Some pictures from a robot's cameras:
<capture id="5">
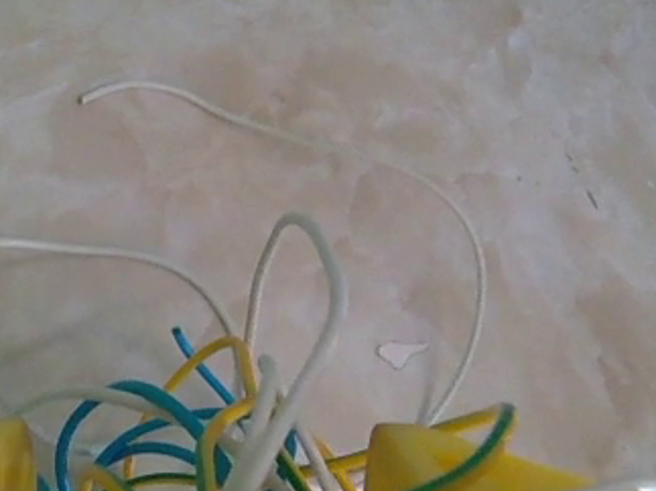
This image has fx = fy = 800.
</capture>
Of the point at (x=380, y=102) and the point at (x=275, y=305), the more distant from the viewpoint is the point at (x=380, y=102).
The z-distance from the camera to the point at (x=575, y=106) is 0.303 m.
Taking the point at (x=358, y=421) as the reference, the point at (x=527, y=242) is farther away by 0.064 m.
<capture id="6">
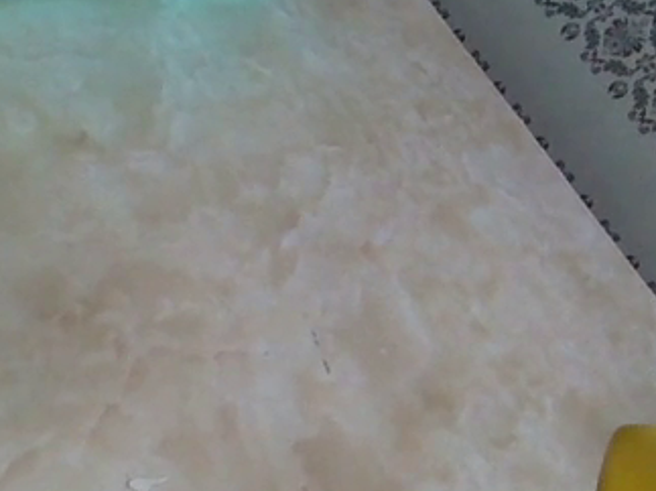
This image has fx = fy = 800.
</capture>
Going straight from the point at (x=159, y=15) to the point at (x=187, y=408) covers 0.225 m.
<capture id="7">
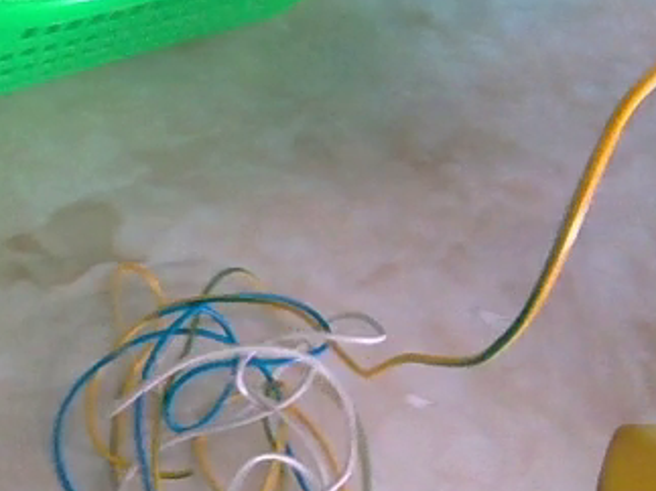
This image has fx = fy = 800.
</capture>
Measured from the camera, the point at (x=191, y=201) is 0.277 m away.
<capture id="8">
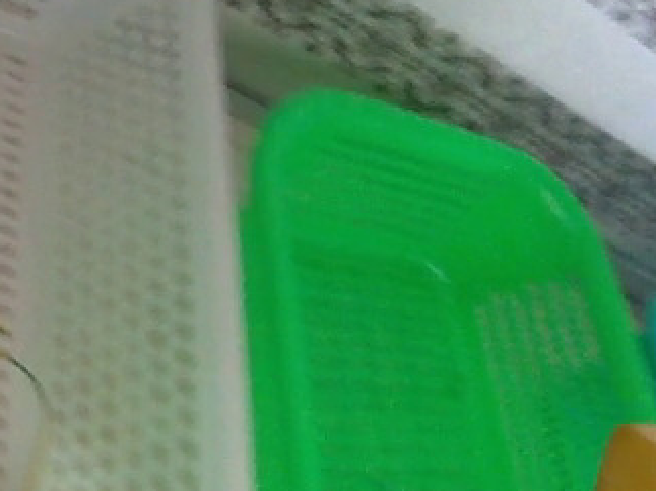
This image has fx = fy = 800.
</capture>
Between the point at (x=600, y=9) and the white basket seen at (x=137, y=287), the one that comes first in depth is the white basket seen at (x=137, y=287).
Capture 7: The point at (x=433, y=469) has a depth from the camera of 0.277 m.
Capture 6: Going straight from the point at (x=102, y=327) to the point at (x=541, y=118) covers 0.499 m.
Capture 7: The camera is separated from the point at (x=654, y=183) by 0.414 m.
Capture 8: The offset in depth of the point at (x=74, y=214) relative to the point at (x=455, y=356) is -0.190 m.
